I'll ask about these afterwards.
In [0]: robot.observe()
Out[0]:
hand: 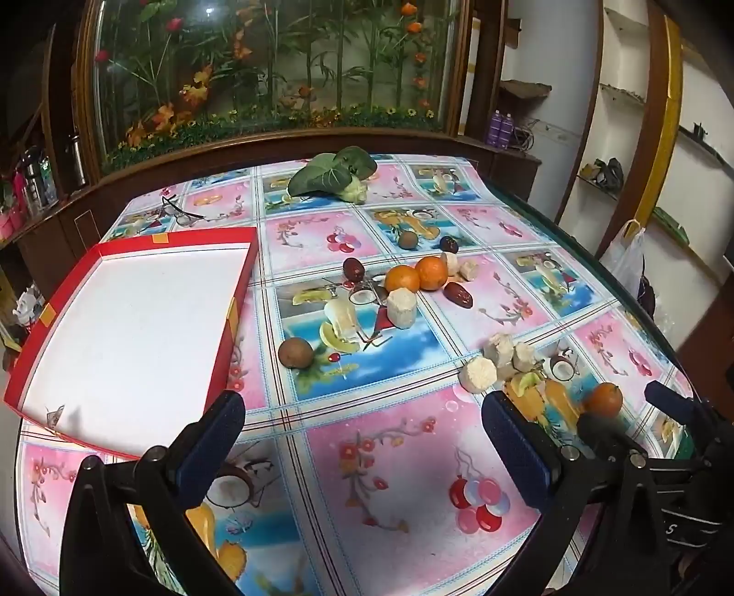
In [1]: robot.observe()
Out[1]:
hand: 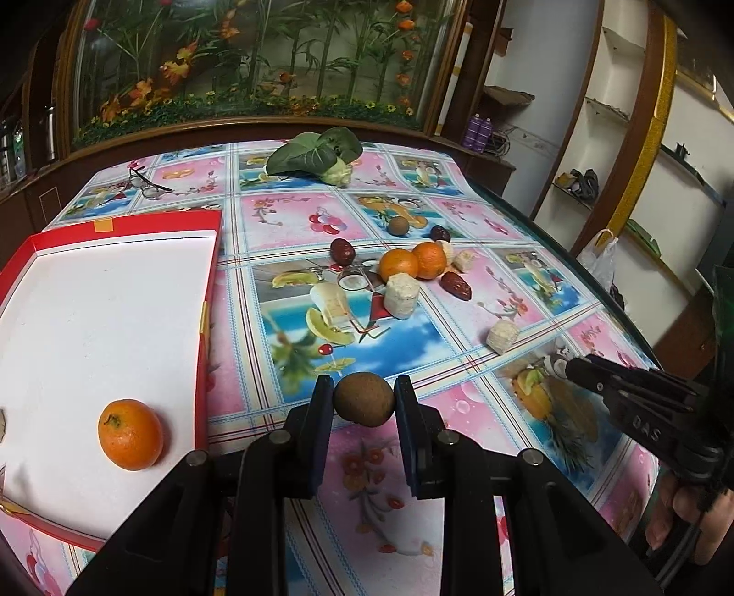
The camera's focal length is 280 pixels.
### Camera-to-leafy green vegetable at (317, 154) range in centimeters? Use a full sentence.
The leafy green vegetable at (317, 154) is at a depth of 33.5cm.

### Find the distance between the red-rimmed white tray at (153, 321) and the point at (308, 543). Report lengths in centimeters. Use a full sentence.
A straight line from the red-rimmed white tray at (153, 321) to the point at (308, 543) would be 15.6cm long.

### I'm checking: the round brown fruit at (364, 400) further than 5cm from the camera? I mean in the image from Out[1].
yes

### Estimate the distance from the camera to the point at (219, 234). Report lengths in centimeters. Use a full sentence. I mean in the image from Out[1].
The camera sees the point at (219, 234) at a depth of 19.4cm.

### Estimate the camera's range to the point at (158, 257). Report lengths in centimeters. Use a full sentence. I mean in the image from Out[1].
Relative to the camera, the point at (158, 257) sits at a depth of 18.5cm.

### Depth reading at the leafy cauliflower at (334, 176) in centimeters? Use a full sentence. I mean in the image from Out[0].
Along the camera's viewing axis, the leafy cauliflower at (334, 176) is 37.6cm out.

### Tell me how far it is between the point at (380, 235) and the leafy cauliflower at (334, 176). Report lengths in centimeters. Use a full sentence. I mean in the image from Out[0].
distance from the point at (380, 235) to the leafy cauliflower at (334, 176) is roughly 12.9cm

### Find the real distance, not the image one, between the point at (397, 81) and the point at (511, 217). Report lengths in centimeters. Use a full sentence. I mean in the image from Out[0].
The actual distance between the point at (397, 81) and the point at (511, 217) is close to 106.5cm.

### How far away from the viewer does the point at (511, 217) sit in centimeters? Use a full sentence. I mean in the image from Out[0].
The point at (511, 217) lies at roughly 43.2cm from the camera.

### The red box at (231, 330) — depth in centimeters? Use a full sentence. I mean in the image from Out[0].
The picture puts the red box at (231, 330) at a depth of 19.4cm.

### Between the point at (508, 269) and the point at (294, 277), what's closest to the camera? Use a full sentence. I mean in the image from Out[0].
Of the point at (508, 269) and the point at (294, 277), the shallower in depth is the point at (294, 277).

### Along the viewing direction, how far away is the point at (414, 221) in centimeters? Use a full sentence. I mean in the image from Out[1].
The picture puts the point at (414, 221) at a depth of 32.8cm.

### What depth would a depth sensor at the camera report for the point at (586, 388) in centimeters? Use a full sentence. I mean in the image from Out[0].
Seen from the camera, the point at (586, 388) lies at a depth of 18.9cm.

